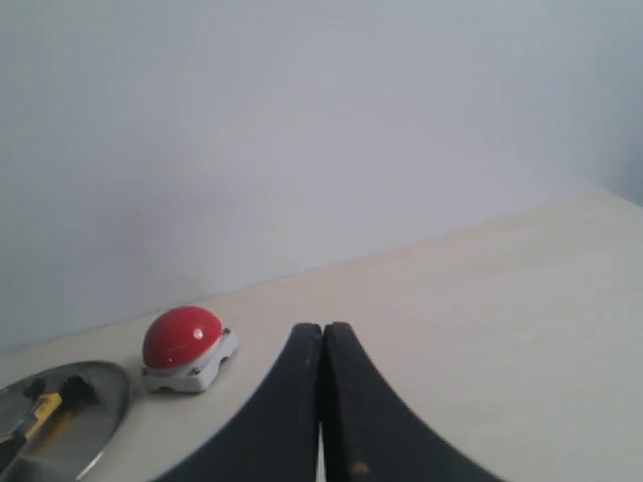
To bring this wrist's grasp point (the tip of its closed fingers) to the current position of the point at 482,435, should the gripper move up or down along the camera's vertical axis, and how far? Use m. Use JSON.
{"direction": "down", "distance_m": 0.133}

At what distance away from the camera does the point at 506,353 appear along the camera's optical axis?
1.532 feet

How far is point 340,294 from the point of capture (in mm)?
645

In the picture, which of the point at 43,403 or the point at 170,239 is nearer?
the point at 43,403

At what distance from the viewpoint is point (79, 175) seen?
65.4 cm

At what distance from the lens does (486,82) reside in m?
0.640

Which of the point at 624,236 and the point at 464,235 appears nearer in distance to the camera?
the point at 624,236

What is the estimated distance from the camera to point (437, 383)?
45.5cm

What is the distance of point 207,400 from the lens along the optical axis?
0.519 m

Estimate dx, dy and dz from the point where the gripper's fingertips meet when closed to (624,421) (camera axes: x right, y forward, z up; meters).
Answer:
(0.225, 0.251, -0.115)

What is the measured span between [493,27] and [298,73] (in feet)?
0.807

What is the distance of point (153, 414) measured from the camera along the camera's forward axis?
52.2cm

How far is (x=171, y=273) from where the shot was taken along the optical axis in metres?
0.719

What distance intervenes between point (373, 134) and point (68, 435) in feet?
1.624

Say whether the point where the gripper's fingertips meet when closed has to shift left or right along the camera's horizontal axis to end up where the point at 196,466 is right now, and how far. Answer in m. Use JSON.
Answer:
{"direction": "left", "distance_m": 0.017}

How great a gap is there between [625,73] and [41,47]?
0.727 metres

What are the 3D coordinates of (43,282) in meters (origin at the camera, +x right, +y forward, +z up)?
(-0.393, 0.711, -0.086)

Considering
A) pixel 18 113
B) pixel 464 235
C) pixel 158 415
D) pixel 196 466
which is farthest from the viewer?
pixel 464 235

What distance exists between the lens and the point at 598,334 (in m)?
0.460

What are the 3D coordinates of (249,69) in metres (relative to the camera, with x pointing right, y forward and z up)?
(-0.087, 0.615, 0.189)

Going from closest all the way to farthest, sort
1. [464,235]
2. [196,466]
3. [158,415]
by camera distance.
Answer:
[196,466] → [158,415] → [464,235]

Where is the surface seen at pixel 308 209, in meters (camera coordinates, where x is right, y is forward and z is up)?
(-0.016, 0.693, 0.018)

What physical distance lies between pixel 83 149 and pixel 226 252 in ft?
0.751

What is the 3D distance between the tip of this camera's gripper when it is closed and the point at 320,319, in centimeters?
49.0

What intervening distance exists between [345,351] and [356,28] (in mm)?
570

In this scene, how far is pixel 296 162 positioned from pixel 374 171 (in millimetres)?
107

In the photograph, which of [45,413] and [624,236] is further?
[624,236]
